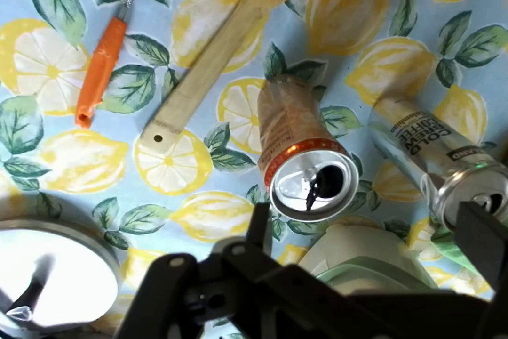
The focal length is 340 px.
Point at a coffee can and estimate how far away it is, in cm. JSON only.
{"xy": [440, 146], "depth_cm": 24.8}
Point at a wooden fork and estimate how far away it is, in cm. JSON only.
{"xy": [201, 77], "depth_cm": 29.9}
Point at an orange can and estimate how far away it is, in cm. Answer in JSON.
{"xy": [300, 141], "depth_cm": 19.5}
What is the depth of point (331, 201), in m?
0.21
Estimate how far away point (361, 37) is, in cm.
31.4
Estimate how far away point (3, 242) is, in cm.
33.1
